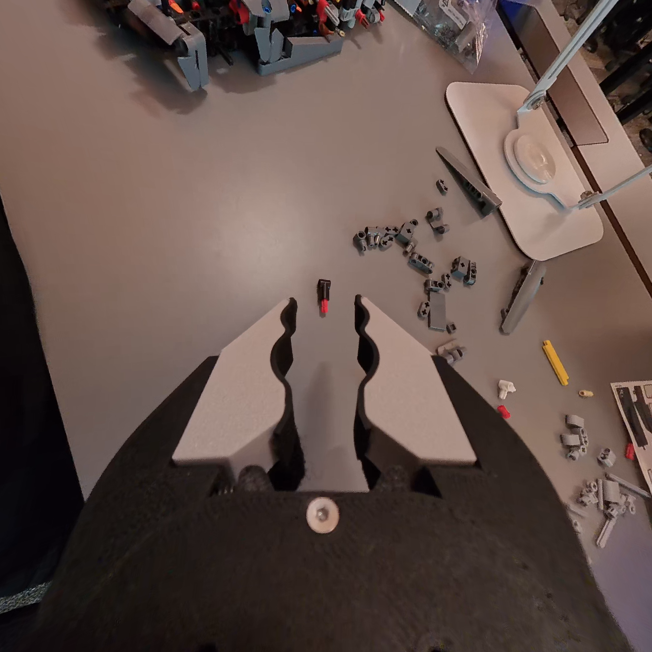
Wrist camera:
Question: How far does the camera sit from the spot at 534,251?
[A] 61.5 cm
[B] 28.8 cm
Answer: [B] 28.8 cm

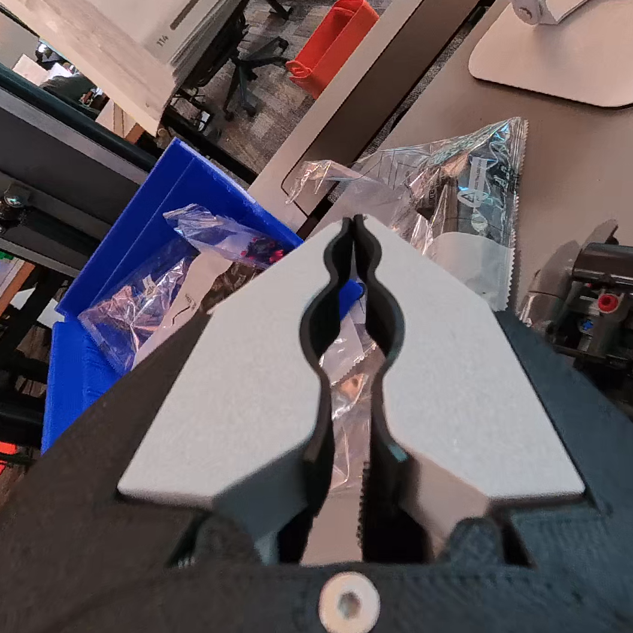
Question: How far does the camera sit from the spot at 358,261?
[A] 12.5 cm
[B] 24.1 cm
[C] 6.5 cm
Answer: [A] 12.5 cm

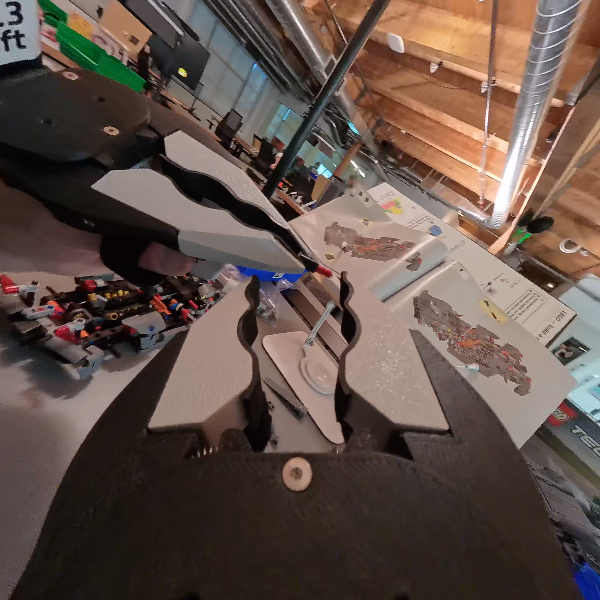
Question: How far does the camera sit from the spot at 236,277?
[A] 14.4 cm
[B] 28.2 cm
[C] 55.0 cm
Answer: [C] 55.0 cm

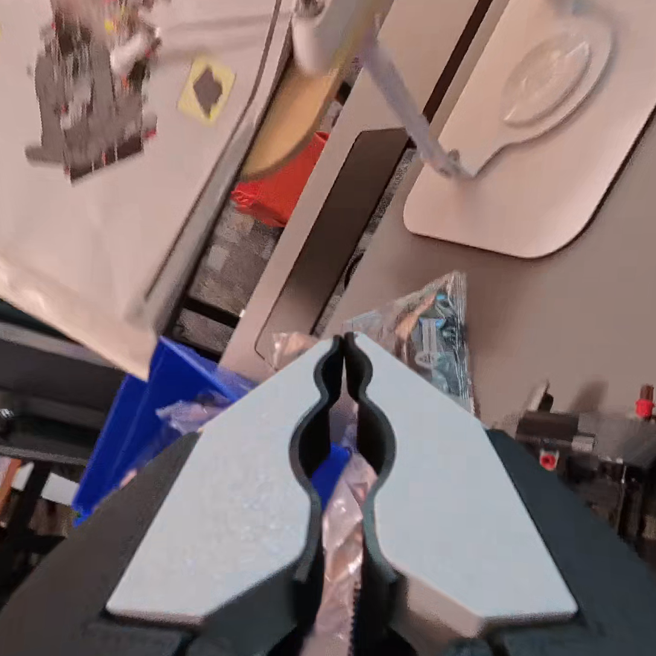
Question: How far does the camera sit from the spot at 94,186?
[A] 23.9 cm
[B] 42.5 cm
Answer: [A] 23.9 cm

